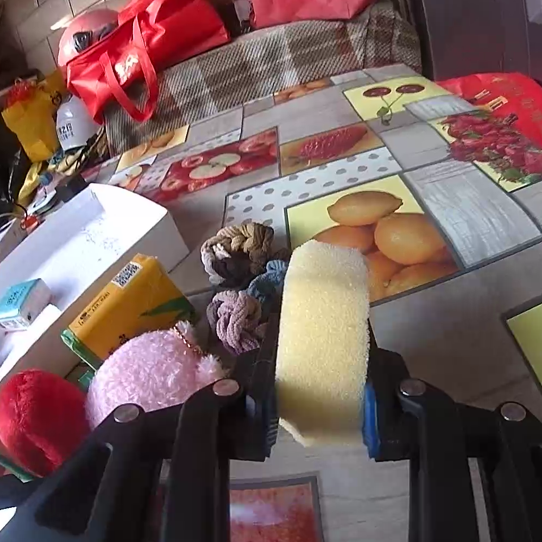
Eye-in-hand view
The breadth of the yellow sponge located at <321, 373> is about 2.5cm.
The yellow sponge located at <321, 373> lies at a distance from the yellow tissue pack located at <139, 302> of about 12.5cm.
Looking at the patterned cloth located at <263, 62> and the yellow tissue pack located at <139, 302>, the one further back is the patterned cloth.
